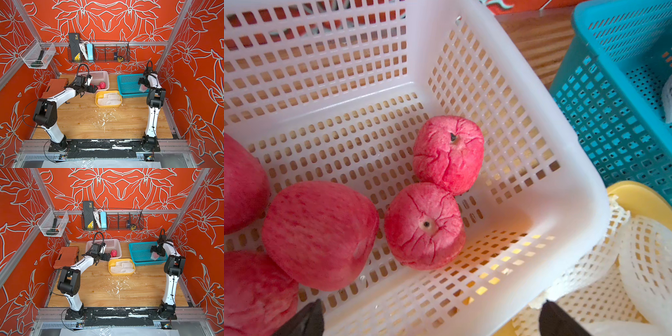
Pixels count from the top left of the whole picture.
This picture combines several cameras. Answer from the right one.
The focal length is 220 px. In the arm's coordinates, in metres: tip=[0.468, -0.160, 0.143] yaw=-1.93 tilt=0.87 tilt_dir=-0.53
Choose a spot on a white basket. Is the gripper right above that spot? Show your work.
White basket: at (538, 168)
Spot straight below the gripper: (414, 301)
Gap right in the picture ≈ 0.102 m
Gap up in the picture ≈ 0.096 m
Picture right, in the arm's axes = (cos(yaw), sin(yaw)) = (cos(-1.93), sin(-1.93)) = (-0.352, -0.936)
Picture up, in the arm's axes = (-sin(yaw), cos(yaw)) = (0.936, -0.352)
Move = gap right × picture right + gap up × picture up = 0.102 × (-0.352, -0.936) + 0.096 × (0.936, -0.352) = (0.054, -0.129) m
Target = tip + move = (0.468, -0.160) + (0.054, -0.129) = (0.522, -0.289) m
Distance to move = √(0.054² + (-0.129)²) = 0.140 m
Lined up (within 0.02 m)? 0.140 ≥ 0.02, so no
